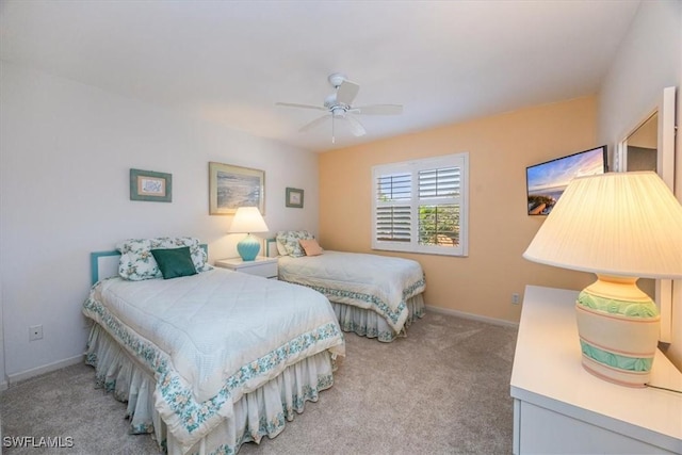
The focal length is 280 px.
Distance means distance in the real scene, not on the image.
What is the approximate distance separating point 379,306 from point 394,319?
7.6 inches

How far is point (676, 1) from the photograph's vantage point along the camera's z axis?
119 centimetres

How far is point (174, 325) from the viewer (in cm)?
154

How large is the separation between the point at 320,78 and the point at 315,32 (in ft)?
1.87

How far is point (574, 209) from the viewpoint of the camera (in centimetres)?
97

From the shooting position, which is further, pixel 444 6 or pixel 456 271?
pixel 456 271

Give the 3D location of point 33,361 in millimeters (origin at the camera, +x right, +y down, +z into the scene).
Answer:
(-2502, 1093, 2277)

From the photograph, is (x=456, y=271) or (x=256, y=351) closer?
(x=256, y=351)

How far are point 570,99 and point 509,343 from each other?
2570 mm

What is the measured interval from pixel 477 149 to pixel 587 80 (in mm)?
1143

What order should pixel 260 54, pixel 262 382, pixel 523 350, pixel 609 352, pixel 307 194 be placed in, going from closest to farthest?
pixel 609 352
pixel 523 350
pixel 262 382
pixel 260 54
pixel 307 194

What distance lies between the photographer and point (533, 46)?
6.53 ft

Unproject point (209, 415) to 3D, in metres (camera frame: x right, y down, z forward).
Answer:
(-0.61, 0.87, 1.30)

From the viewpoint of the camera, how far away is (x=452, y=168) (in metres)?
3.66

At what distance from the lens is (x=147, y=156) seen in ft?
9.62

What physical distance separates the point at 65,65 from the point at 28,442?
8.58 ft

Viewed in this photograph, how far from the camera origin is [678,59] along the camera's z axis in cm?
112

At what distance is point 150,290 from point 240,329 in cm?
110

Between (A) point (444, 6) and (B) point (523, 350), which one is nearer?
(B) point (523, 350)

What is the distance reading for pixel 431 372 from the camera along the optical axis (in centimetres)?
235

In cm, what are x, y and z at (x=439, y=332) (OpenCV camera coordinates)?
(110, 118, 313)

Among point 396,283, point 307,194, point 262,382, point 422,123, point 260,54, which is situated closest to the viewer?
point 262,382

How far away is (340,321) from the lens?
3270 millimetres
